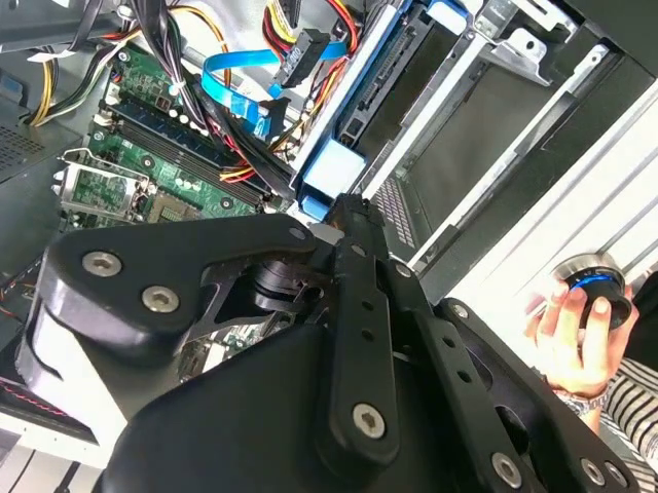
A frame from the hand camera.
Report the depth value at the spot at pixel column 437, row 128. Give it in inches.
13.4 in
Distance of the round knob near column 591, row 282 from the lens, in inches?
15.2 in
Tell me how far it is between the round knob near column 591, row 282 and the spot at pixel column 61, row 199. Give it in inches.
19.5 in
